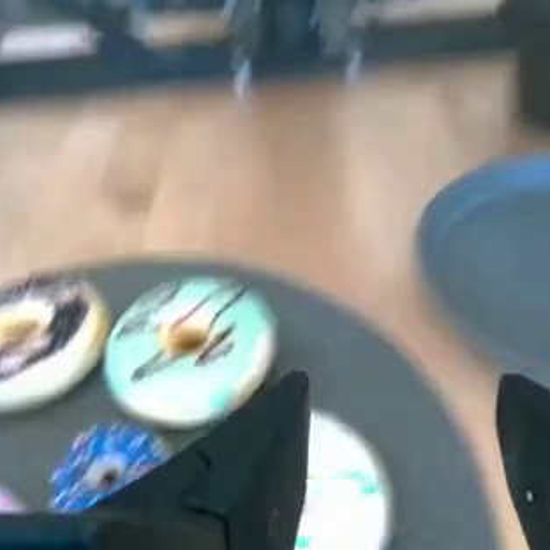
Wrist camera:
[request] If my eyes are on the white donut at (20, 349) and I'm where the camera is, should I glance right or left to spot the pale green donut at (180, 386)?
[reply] right
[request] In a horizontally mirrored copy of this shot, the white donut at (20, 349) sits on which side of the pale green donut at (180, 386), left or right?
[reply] right
